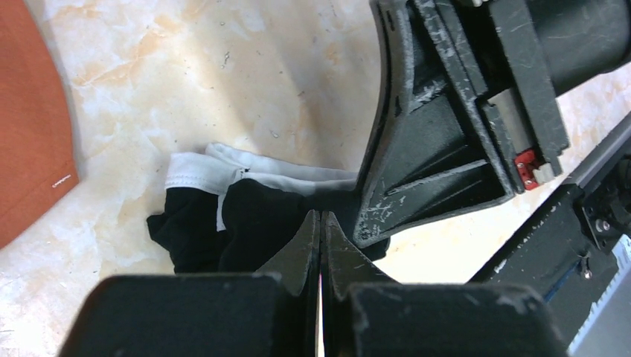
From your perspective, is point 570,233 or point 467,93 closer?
point 467,93

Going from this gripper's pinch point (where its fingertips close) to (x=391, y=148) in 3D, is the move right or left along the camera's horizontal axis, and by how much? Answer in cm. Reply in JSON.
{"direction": "right", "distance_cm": 3.1}

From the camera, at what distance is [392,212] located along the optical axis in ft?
0.534

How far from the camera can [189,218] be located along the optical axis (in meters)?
0.157

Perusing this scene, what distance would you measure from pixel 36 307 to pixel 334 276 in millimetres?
153

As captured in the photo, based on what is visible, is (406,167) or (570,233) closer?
(406,167)

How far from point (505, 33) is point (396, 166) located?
0.068 meters

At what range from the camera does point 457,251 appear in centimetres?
25.9

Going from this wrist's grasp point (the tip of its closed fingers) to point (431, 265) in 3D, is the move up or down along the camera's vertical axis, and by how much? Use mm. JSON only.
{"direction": "down", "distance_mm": 48}

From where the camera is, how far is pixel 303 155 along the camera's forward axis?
206mm

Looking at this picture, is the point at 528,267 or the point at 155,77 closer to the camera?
the point at 155,77

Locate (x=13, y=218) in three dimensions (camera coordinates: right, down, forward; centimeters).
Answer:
(-13.6, 1.8, 14.1)

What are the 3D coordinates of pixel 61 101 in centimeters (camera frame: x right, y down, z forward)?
(-12.2, -3.6, 14.9)

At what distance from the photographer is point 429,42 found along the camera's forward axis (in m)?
0.117

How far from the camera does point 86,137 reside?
0.157 metres

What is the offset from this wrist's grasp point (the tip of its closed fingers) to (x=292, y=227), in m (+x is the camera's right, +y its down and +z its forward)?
(-0.014, 0.004, 0.007)

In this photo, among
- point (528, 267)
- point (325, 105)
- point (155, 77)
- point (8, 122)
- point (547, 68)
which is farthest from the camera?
point (528, 267)

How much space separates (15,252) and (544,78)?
227 mm

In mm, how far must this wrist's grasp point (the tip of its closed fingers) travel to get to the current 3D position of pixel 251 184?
42

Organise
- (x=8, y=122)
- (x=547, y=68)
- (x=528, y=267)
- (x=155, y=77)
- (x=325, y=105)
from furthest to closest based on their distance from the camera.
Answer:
(x=528, y=267) > (x=325, y=105) > (x=155, y=77) > (x=8, y=122) > (x=547, y=68)

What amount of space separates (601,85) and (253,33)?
409 mm

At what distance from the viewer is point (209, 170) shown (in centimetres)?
16.2

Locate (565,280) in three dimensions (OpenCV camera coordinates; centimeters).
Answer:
(23.7, 9.9, 30.8)

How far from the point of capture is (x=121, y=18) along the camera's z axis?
0.545ft

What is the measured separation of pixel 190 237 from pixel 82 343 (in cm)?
13.4

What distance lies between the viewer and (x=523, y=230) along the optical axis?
0.296 meters

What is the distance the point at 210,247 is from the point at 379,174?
3.58 inches
